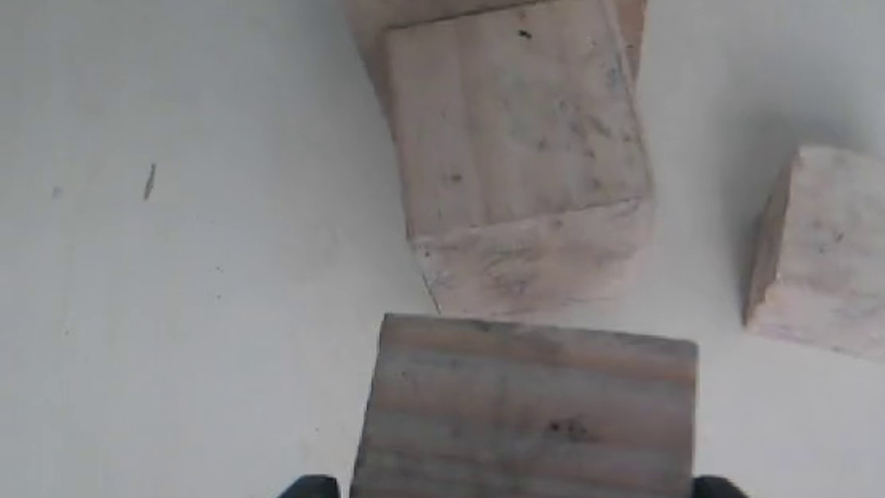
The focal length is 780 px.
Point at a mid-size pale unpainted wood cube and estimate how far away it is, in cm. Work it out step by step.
Position in the image: (852, 235)
Edges: (835, 348), (869, 156)
Span in pixels = √((869 − 835)² + (348 − 156)²) = 195 px
True span ≈ 5.3 cm
Distance from the camera = focal length × true span / span in pixels = 780 × 5.3 / 195 = 21.2 cm
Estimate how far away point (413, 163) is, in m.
0.192
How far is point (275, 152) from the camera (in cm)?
26.7
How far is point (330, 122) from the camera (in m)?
0.269
